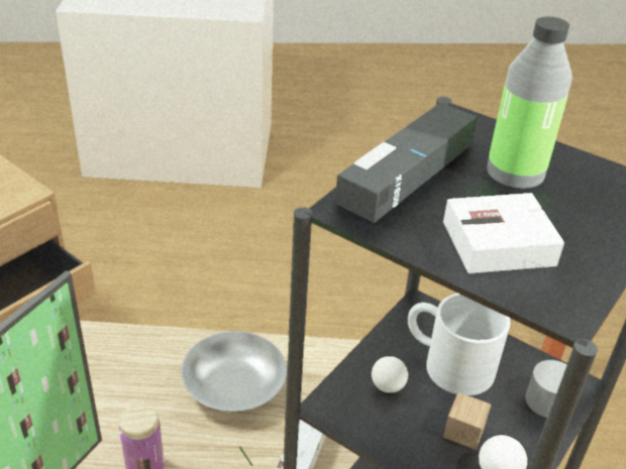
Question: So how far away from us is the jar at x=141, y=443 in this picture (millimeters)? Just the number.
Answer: 1156

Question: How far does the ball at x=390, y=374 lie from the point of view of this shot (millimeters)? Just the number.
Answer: 965

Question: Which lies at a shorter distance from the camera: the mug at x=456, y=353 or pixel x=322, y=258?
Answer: mug at x=456, y=353

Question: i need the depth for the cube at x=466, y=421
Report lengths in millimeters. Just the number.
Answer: 916

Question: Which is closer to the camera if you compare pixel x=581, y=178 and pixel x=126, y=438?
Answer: pixel x=581, y=178

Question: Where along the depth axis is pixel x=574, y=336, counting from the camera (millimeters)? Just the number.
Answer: 665

